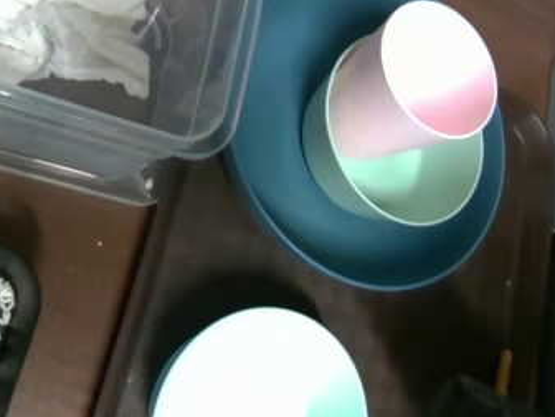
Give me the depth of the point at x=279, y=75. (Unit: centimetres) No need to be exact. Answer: Close to 35 cm.
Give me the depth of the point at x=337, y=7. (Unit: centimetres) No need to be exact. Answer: Close to 36 cm.
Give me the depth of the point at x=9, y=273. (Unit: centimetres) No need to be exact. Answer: Close to 25 cm.
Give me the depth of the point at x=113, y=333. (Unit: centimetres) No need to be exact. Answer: Close to 28 cm.
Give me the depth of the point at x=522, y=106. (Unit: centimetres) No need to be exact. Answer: Close to 47 cm.
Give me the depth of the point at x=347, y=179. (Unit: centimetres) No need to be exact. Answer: Close to 32 cm.
